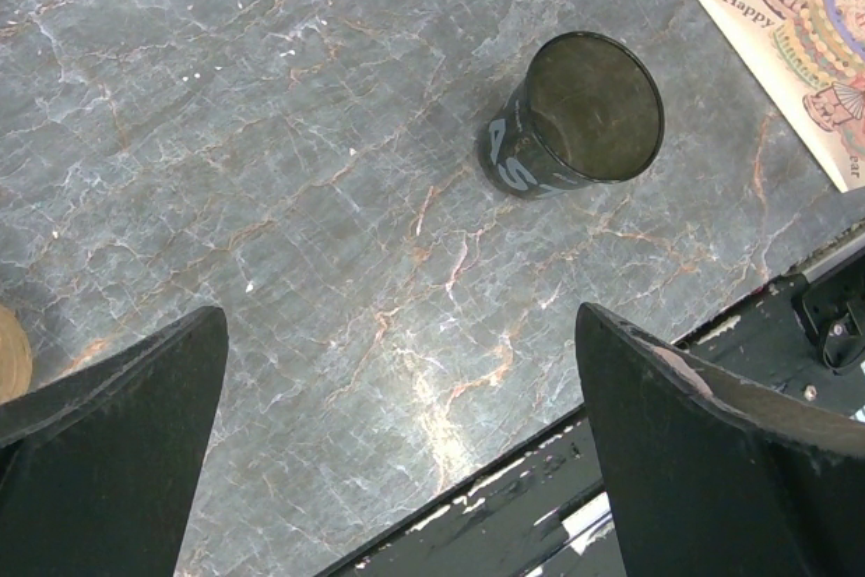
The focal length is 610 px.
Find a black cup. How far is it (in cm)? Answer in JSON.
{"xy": [572, 137], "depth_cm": 41.0}
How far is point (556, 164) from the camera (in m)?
0.320
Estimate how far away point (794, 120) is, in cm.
50.0
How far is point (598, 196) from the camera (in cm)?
43.3
